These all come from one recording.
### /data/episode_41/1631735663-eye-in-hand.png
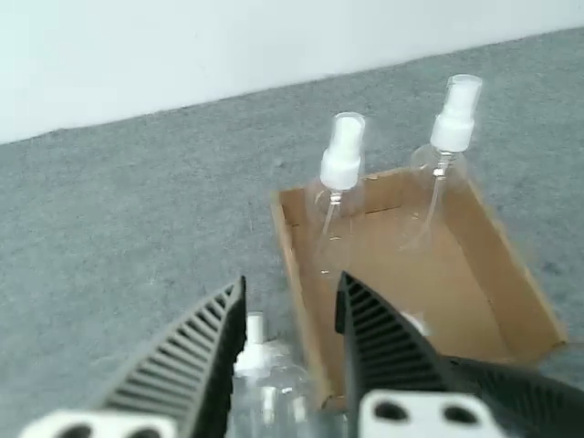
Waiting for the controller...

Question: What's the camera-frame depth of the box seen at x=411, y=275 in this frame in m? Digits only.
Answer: 0.348

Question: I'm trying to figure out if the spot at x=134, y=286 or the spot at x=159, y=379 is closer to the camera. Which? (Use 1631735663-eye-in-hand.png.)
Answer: spot at x=159, y=379

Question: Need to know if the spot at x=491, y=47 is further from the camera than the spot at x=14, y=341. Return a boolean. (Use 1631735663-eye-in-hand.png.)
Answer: true

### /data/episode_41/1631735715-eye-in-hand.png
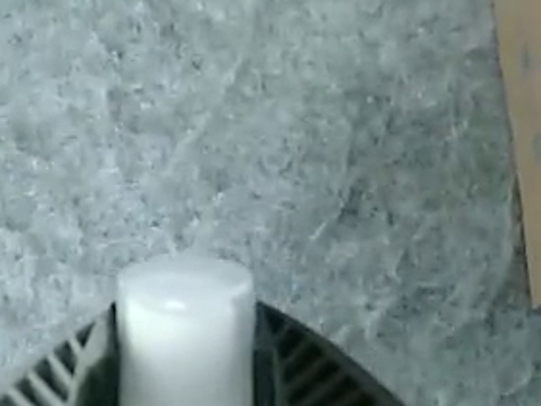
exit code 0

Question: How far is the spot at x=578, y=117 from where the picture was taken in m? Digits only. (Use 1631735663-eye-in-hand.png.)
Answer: 0.459

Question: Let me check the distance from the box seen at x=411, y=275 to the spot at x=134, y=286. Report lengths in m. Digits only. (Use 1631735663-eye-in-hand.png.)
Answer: 0.234

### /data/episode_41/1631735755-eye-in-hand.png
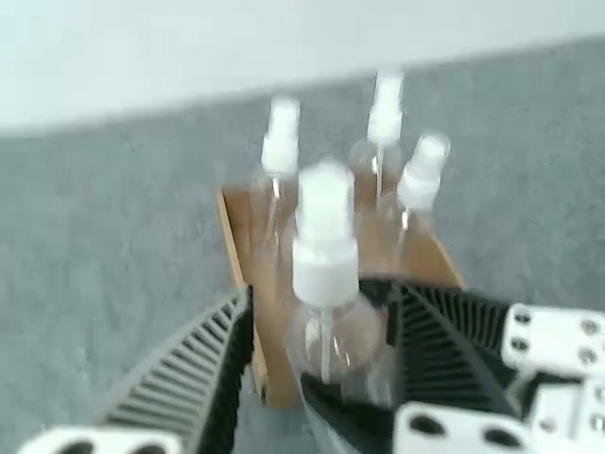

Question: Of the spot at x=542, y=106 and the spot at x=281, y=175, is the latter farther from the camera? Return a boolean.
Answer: false

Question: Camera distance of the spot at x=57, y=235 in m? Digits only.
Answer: 0.385

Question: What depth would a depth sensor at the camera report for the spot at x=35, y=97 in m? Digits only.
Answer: 0.453

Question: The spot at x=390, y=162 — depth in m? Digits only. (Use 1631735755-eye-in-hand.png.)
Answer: 0.328

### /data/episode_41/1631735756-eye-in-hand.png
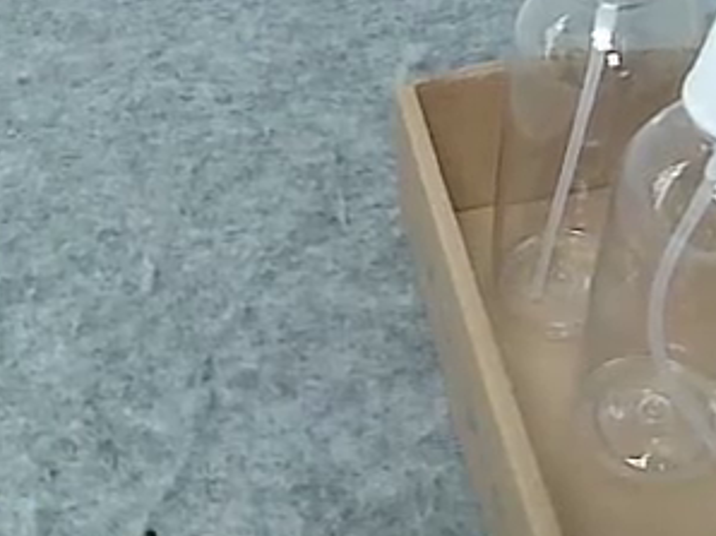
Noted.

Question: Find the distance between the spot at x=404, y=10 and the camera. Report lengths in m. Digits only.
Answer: 0.438

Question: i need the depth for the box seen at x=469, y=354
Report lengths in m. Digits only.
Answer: 0.253

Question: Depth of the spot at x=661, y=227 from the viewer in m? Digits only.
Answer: 0.223

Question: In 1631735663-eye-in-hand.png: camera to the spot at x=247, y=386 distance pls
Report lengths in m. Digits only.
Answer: 0.297

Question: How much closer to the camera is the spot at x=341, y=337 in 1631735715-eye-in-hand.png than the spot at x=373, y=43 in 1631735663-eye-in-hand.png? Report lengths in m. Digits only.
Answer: 0.268

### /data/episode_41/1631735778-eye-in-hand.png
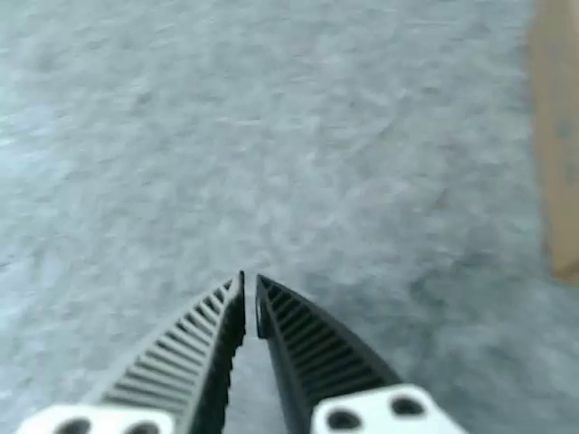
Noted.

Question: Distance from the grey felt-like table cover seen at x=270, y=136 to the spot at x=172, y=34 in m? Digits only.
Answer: 0.123

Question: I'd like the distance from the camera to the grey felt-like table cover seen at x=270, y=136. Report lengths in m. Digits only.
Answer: 0.236

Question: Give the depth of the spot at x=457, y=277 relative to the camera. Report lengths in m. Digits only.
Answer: 0.185

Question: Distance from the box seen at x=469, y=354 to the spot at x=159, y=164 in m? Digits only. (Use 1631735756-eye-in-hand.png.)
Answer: 0.173

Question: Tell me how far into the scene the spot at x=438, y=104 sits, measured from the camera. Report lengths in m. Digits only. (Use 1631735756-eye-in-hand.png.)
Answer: 0.314

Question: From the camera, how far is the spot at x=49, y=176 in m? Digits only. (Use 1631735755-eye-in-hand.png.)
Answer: 0.433

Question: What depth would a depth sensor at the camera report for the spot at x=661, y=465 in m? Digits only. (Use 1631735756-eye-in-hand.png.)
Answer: 0.281

